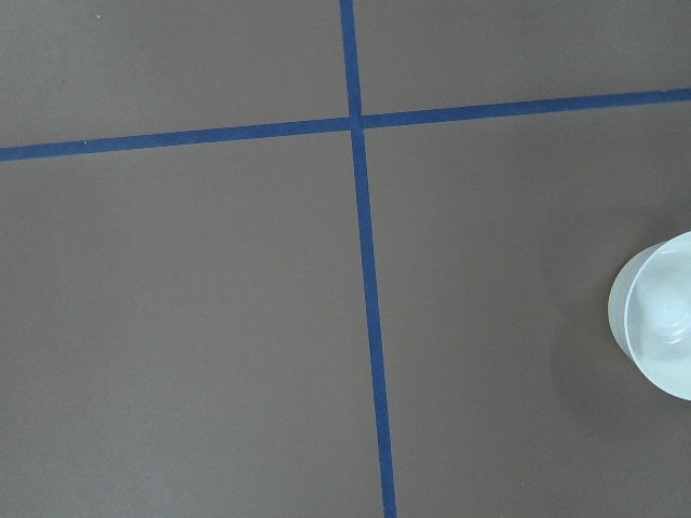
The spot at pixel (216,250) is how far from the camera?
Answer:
About 38.4 cm.
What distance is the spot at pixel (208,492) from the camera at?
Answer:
About 39.5 cm.
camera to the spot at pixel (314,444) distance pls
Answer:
About 39.3 cm.
